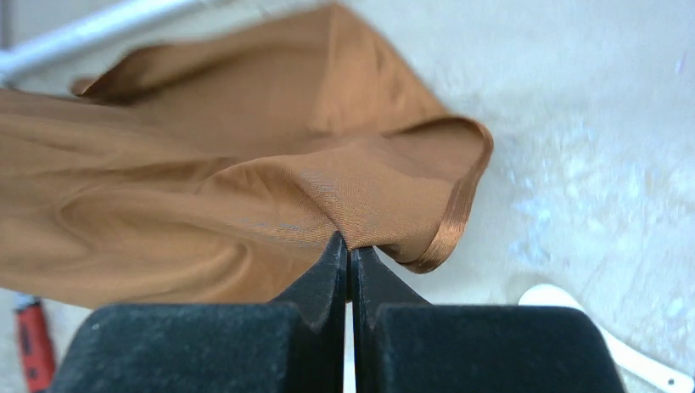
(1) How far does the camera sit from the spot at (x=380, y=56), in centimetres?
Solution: about 33.6 cm
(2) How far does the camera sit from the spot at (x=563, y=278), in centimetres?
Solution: about 30.2 cm
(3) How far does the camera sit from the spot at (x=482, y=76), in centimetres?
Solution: about 34.3 cm
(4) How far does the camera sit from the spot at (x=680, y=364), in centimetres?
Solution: about 27.3 cm
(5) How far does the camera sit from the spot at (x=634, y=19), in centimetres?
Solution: about 31.3 cm
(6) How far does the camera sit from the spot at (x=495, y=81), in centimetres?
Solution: about 33.9 cm
